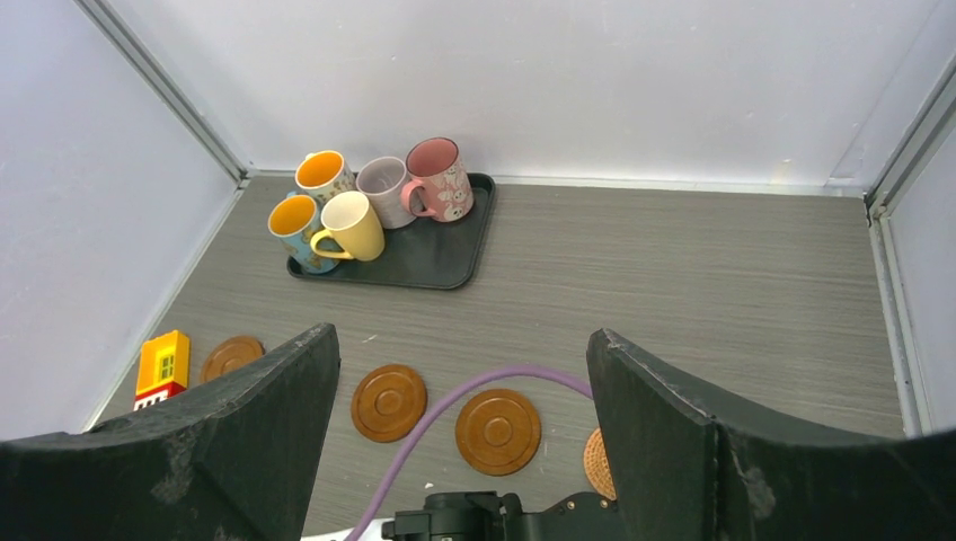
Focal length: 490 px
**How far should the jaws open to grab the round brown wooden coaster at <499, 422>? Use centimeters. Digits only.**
10.9

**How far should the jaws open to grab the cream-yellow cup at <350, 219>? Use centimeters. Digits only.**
9.6

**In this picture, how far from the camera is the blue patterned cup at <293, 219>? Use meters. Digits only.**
0.796

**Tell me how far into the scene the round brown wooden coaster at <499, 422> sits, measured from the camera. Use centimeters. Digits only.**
62.7

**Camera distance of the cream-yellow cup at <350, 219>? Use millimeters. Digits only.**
786

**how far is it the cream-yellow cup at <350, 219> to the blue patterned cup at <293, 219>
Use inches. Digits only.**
3.8

